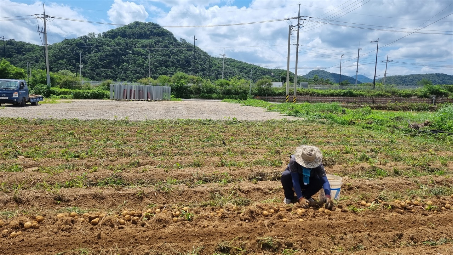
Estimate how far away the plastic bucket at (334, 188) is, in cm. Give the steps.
Edge pixels: (332, 174), (337, 199)
True size: about 36.5 cm
Size in the image = sqrt((337 - 332)^2 + (199 - 174)^2) = 25 px
Focal length: about 270 px
Depth = focal length * true size / size in the image = 270 * 36.5 / 25 = 394.2 cm
